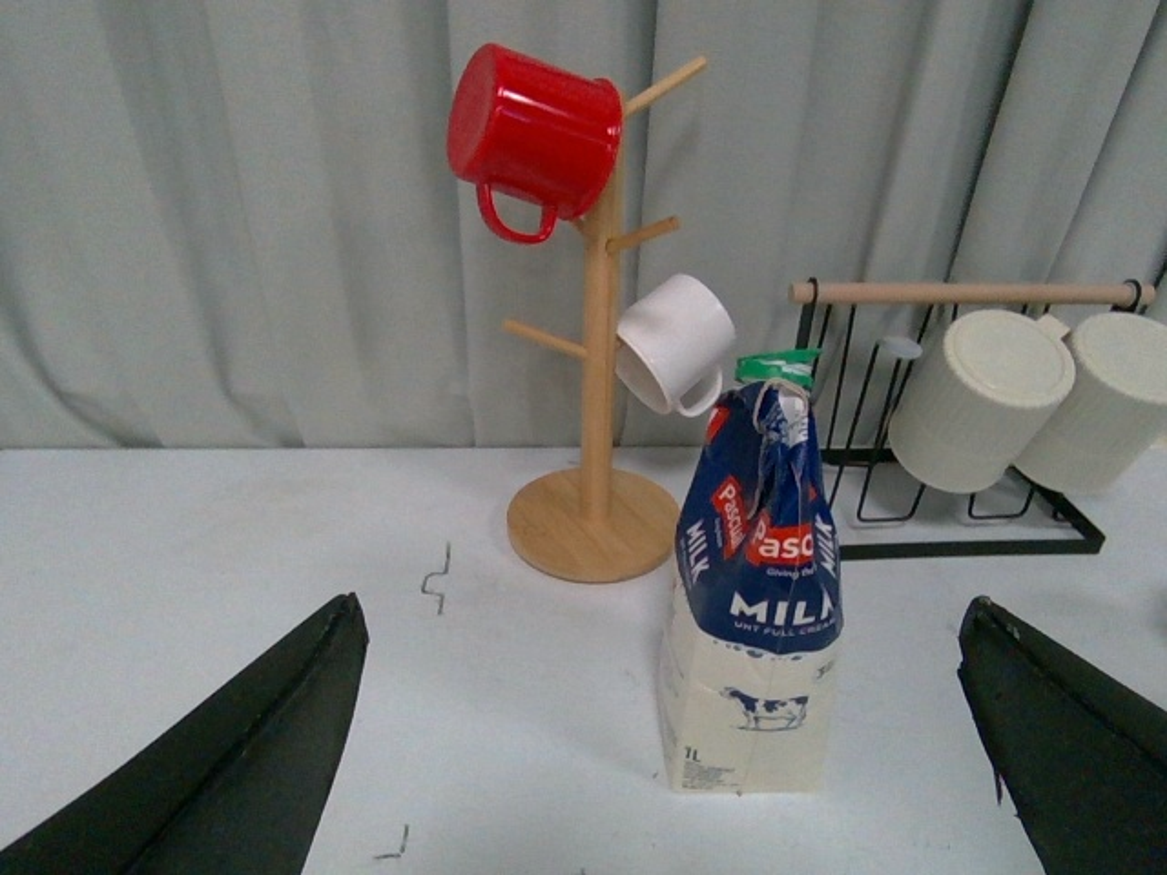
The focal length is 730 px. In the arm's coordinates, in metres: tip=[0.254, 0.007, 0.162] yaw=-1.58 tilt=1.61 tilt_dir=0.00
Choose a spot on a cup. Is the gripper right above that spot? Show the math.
Cup: pixel (675, 336)
Where the gripper would land: below the picture
Error right in the picture ~ 0.050 m
Error up in the picture ~ 0.348 m
Picture right, in the arm's axes = (cos(yaw), sin(yaw)) = (cos(-1.58), sin(-1.58)) = (-0.009, -1.000)
Picture up, in the arm's axes = (-sin(yaw), cos(yaw)) = (1.000, -0.009)
Move = error right * picture right + error up * picture up = 0.050 * (-0.009, -1.000) + 0.348 * (1.000, -0.009) = (0.348, -0.053) m
Goal = tip + move = (0.254, 0.007) + (0.348, -0.053) = (0.602, -0.046) m
Distance to move = sqrt(0.348**2 + (-0.053)**2) = 0.352 m
Lined up (within 0.02 m)? 0.352 >= 0.02, so no
